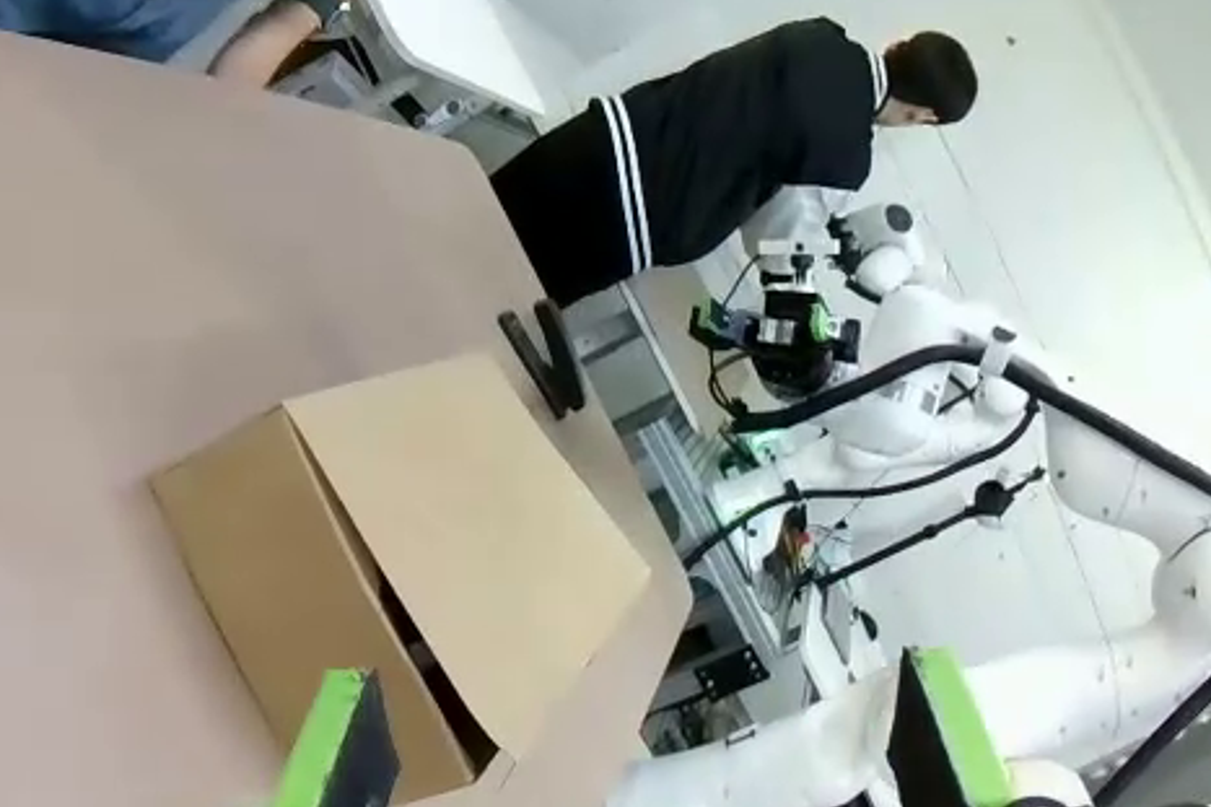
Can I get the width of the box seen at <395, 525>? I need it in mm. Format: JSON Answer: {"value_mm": 187}
